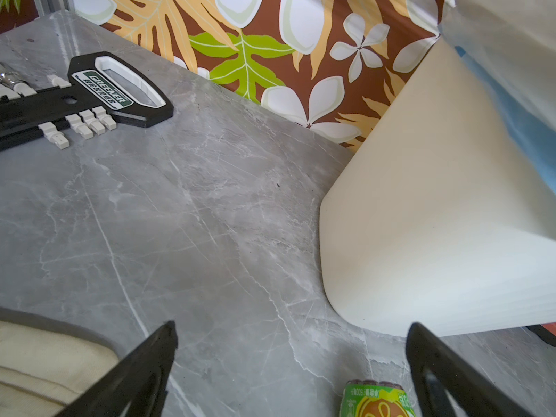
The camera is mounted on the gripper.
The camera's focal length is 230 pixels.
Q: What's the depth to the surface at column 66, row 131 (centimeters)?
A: 28.2 cm
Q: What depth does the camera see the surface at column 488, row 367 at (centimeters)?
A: 33.7 cm
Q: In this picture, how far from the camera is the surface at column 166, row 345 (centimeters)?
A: 9.2 cm
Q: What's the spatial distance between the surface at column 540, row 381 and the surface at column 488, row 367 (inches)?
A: 5.0 in
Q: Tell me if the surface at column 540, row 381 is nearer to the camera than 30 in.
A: yes
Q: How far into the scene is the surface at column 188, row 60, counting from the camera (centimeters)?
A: 45.6 cm
